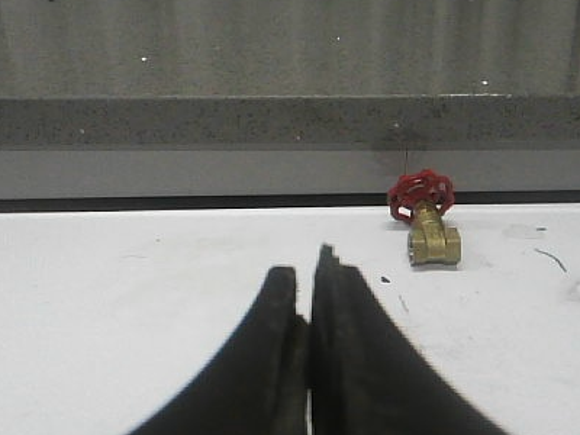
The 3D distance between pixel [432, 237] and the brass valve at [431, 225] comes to 1.4cm.
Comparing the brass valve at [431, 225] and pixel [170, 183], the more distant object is pixel [170, 183].
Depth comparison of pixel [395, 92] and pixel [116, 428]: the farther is pixel [395, 92].
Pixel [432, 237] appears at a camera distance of 49.4cm.
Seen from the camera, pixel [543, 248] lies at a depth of 52.3cm.
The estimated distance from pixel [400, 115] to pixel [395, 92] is 1.9cm.
